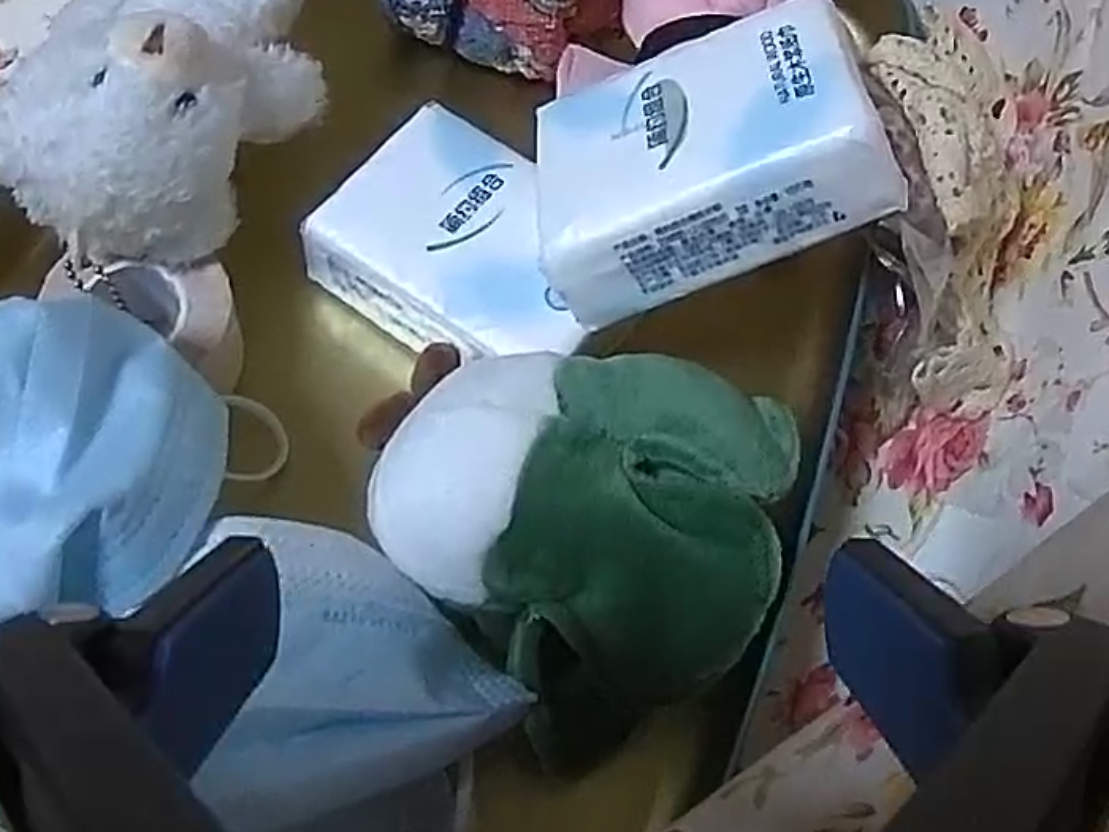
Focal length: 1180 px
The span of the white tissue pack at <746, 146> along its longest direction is 7.2 centimeters.
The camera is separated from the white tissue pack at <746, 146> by 22.7 centimeters.
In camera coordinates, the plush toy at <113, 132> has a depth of 24.0 centimeters.
